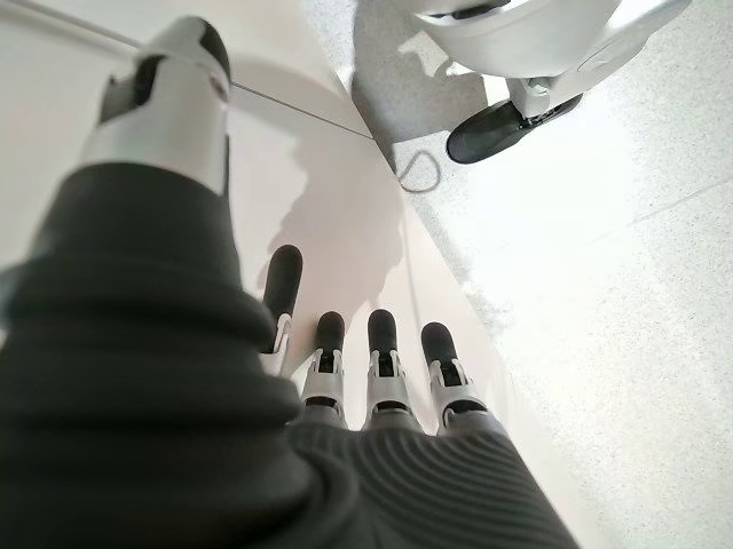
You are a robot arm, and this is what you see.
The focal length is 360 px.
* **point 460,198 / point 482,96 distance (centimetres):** 17.2
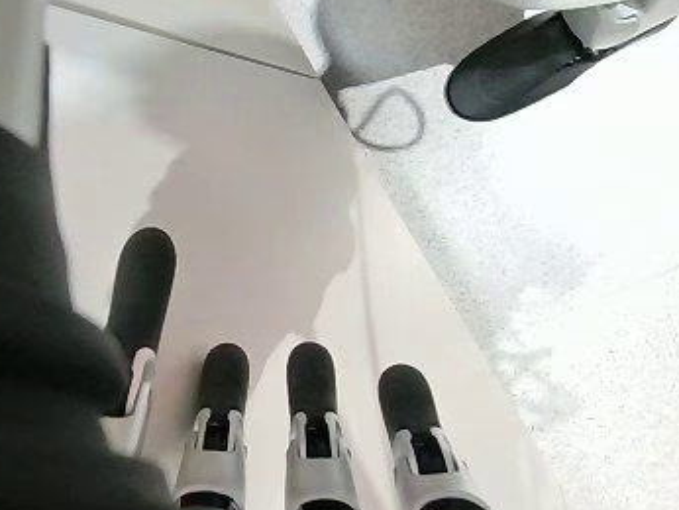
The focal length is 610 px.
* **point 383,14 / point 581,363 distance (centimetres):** 38.2
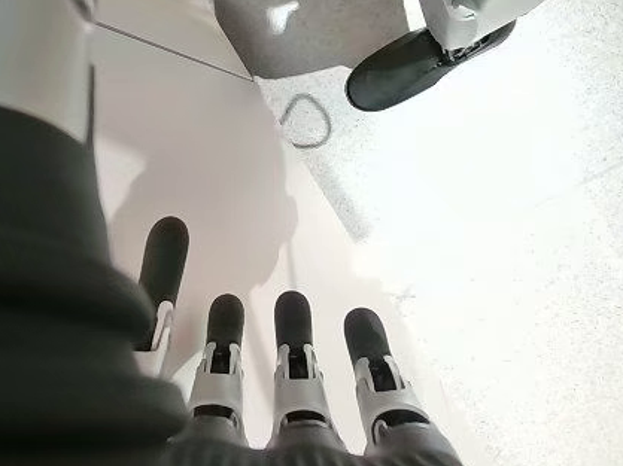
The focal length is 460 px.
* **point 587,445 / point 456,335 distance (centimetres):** 19.6
